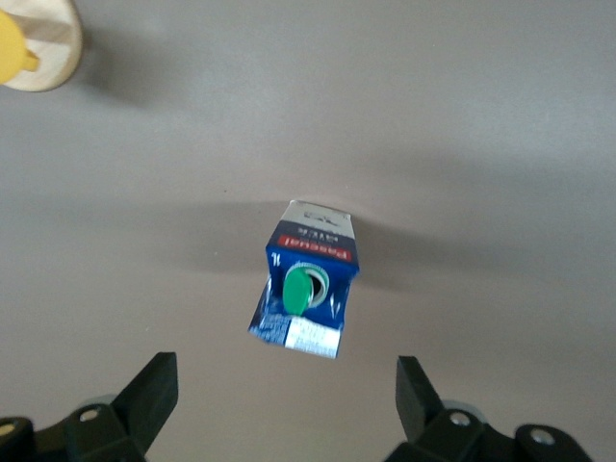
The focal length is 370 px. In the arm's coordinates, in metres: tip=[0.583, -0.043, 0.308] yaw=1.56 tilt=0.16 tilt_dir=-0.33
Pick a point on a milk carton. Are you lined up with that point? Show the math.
Milk carton: at (308, 284)
Spot straight below the gripper: (303, 291)
Offset right in the image ≈ 0.004 m
Offset up in the image ≈ 0.004 m
Image right, in the arm's axes = (cos(yaw), sin(yaw)) = (cos(1.56), sin(1.56)) = (0.011, 1.000)
Image up, in the arm's axes = (-sin(yaw), cos(yaw)) = (-1.000, 0.011)
Move = offset right * image right + offset up * image up = 0.004 * (0.011, 1.000) + 0.004 * (-1.000, 0.011) = (-0.004, 0.004) m
Target = tip + move = (0.583, -0.043) + (-0.004, 0.004) = (0.579, -0.039) m
Length of the move = sqrt((-0.004)^2 + 0.004^2) = 0.006 m
Lined up (within 0.02 m)? 0.006 < 0.02, so yes
